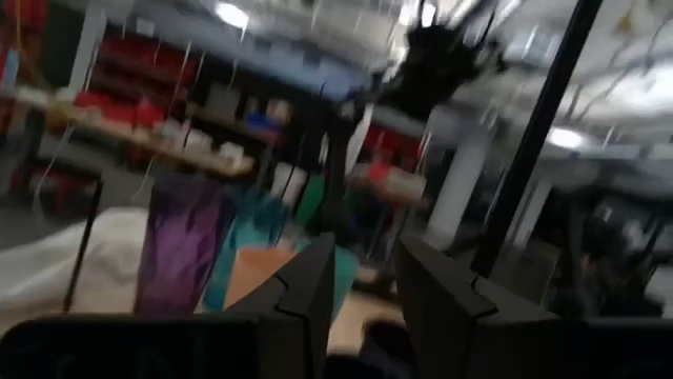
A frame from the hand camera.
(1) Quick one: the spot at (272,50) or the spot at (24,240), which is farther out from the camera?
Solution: Probably the spot at (272,50).
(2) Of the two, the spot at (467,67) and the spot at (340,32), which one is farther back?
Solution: That would be the spot at (340,32).
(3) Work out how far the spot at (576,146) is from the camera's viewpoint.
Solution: Close to 15.9 ft.
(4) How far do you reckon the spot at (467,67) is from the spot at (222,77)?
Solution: Roughly 17.1 ft in a straight line.
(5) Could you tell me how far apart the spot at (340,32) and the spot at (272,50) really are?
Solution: Estimated: 3.9 ft.
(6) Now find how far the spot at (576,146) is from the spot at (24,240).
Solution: Approximately 20.2 ft.
